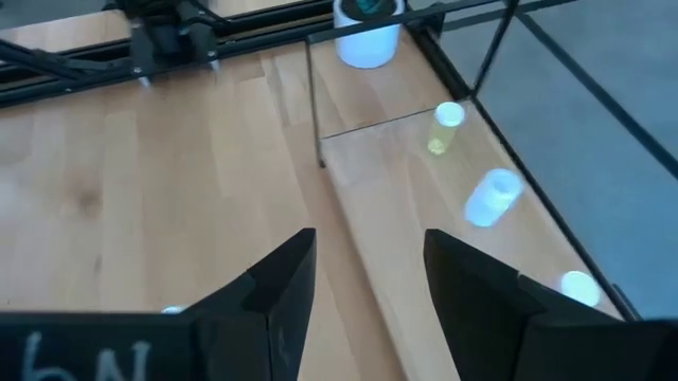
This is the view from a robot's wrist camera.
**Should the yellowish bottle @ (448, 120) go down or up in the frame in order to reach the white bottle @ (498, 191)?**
down

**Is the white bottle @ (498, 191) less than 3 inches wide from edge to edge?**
yep

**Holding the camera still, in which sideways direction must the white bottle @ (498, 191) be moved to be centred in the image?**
left

